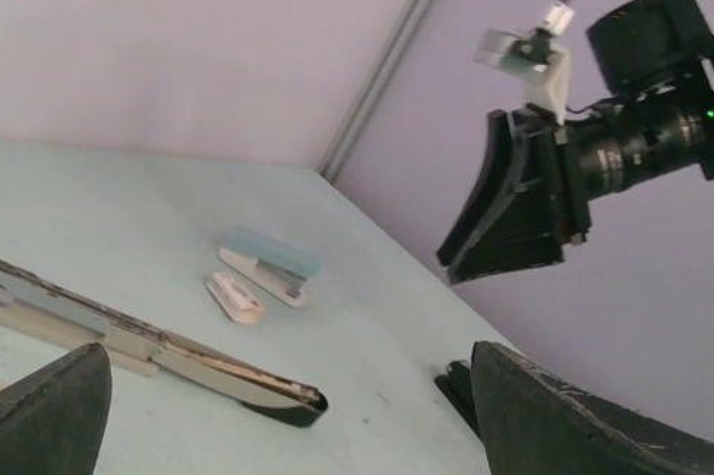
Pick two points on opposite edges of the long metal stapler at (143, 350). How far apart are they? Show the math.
True size ~ 3.7 cm
Edges: (135, 371), (153, 326)
Size in pixels = sqrt((153 - 135)**2 + (371 - 326)**2) = 48 px
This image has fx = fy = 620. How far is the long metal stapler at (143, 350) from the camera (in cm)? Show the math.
Distance = focal length * true size / size in pixels = 620 * 3.7 / 48 = 47.8 cm
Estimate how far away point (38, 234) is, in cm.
55.6
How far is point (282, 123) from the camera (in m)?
0.927
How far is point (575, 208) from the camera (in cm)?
42.2
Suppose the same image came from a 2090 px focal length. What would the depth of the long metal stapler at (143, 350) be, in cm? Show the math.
Distance = focal length * true size / size in pixels = 2090 * 3.7 / 48 = 161.1 cm
